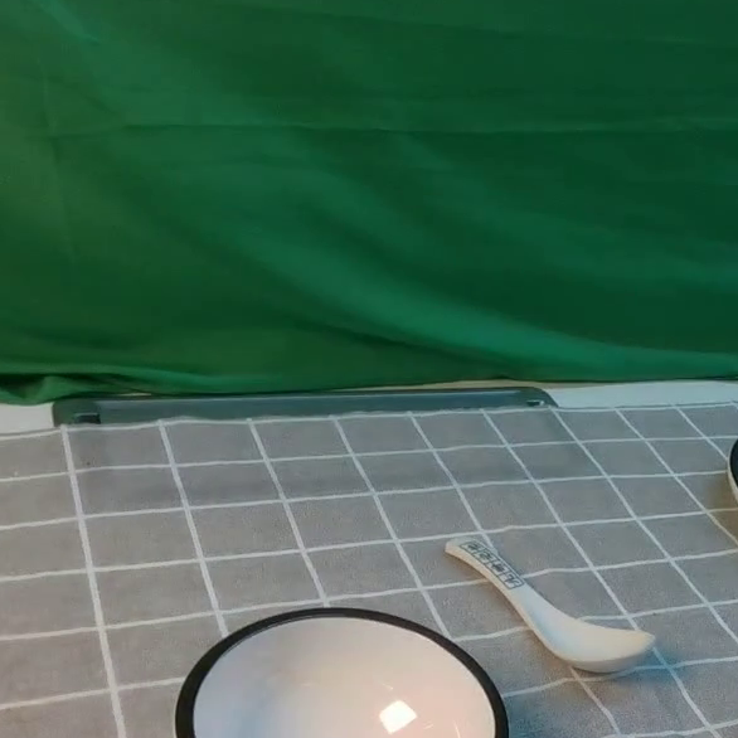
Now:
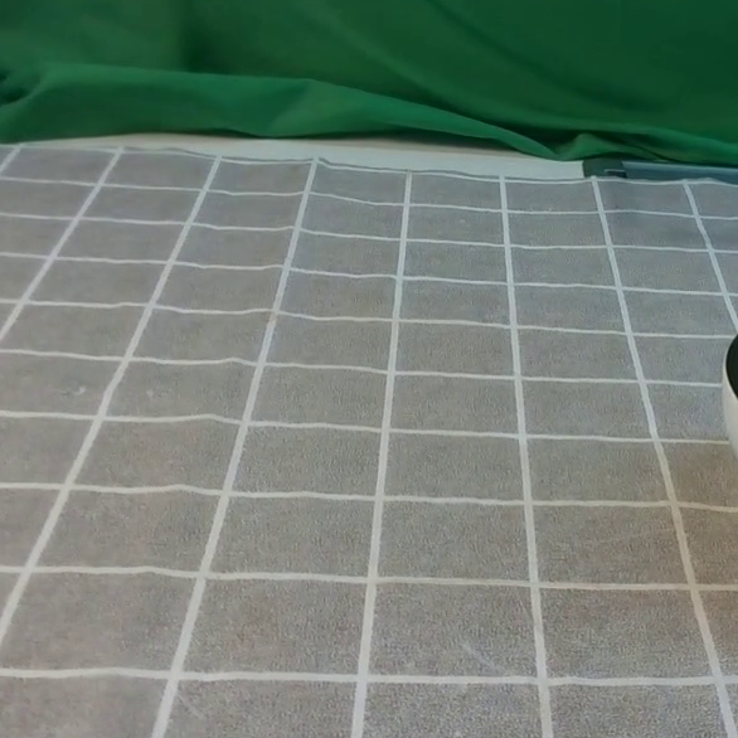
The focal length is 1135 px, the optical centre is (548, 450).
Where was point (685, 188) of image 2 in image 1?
[161, 431]
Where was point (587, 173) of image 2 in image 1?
[57, 421]
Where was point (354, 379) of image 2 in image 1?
out of view
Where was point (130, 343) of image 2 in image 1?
out of view
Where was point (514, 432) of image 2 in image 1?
out of view
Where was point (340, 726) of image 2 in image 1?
out of view
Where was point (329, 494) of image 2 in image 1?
out of view
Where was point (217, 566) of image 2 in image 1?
out of view
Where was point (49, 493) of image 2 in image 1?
out of view
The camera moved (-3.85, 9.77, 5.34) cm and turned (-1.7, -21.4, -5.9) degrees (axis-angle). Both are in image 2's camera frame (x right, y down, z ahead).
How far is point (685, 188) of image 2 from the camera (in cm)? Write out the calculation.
Same point in image 1: (161, 431)
Lens distortion: small
With the camera's turn undone = (161, 431) rotated by (1.7, 21.4, 5.9) degrees = (604, 382)
Disparity in y = 382 - 188 = 194 px
Pixels from centre = 382 - 450 = -68 px
Depth = (focal length * move down - pixels from centre * move ahead) / disparity = (1135 * 9.77 - (-68) * 5.34) / 194 = (11088.95 - (-363.12)) / 194 = 11452.07 / 194 = 59.0 cm
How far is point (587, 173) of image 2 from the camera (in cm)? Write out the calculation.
Same point in image 1: (57, 421)
Lens distortion: small
With the camera's turn undone = (57, 421) rotated by (1.7, 21.4, 5.9) degrees = (514, 365)
Disparity in y = 365 - 173 = 192 px
Pixels from centre = 365 - 450 = -85 px
Depth = (focal length * move down - pixels from centre * move ahead) / disparity = (1135 * 9.77 - (-85) * 5.34) / 192 = (11088.95 - (-453.9)) / 192 = 11542.85 / 192 = 60.1 cm
